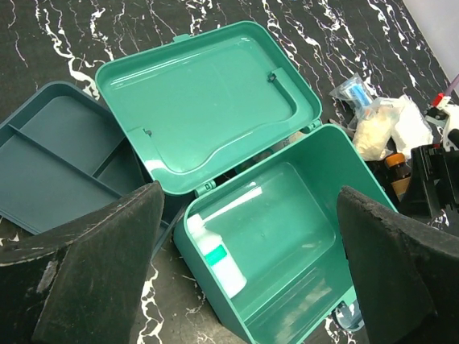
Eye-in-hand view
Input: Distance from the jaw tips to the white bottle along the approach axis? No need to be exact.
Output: About 2 in
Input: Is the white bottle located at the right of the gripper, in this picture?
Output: No
